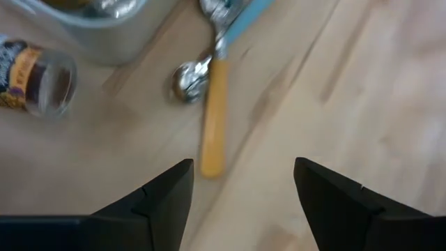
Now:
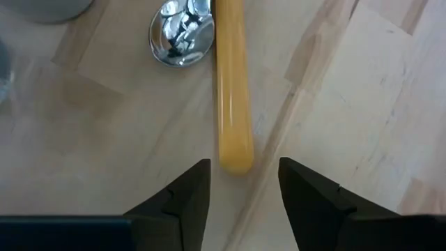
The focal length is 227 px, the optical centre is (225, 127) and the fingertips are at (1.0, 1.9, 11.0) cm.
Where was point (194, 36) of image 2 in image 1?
[197, 87]
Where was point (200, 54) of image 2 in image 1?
[197, 99]
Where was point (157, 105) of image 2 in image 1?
[164, 126]
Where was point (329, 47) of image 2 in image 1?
[276, 103]
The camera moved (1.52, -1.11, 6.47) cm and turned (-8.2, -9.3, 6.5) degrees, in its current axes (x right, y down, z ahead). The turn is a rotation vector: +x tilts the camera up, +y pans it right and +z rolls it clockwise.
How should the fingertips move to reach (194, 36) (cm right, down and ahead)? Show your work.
Match in image 1: (197, 87)
Lens distortion: small
Without the rotation = (197, 87) rotated by (8.2, 9.3, -6.5) degrees = (227, 54)
Parallax in x = 227 - 194 = 33 px
Pixels from centre = 227 - 225 = 2 px
Depth = (focal length * move right - pixels from centre * move ahead) / parallax = (227 * 1.52 - 2 * 6.47) / 33 = (345.04 - 12.94) / 33 = 332.1 / 33 = 10.1 cm
Right of the camera = (x - centre x) * depth / focal length = (194 - 225) * 10.1 / 227 = -1.4 cm
Down from the camera = (y - centre y) * depth / focal length = (36 - 127) * 10.1 / 227 = -4.0 cm
From the fingertips = (right, down, depth) - fingertips = (-1.4, -4.0, 10.1) - (1.0, 1.9, 11.0) = (-2.4, -5.9, -0.9) cm
Would the fingertips close on that exact spot? no
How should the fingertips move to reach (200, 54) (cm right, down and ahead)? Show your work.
Match in image 1: (197, 99)
Lens distortion: small
Without the rotation = (197, 99) rotated by (8.2, 9.3, -6.5) degrees = (229, 67)
Parallax in x = 229 - 200 = 29 px
Pixels from centre = 229 - 225 = 4 px
Depth = (focal length * move right - pixels from centre * move ahead) / parallax = (227 * 1.52 - 4 * 6.47) / 29 = (345.04 - 25.88) / 29 = 319.16 / 29 = 11.0 cm
Right of the camera = (x - centre x) * depth / focal length = (200 - 225) * 11.0 / 227 = -1.2 cm
Down from the camera = (y - centre y) * depth / focal length = (54 - 127) * 11.0 / 227 = -3.5 cm
From the fingertips = (right, down, depth) - fingertips = (-1.2, -3.5, 11.0) - (1.0, 1.9, 11.0) = (-2.2, -5.4, 0.0) cm
Would the fingertips close on that exact spot? no
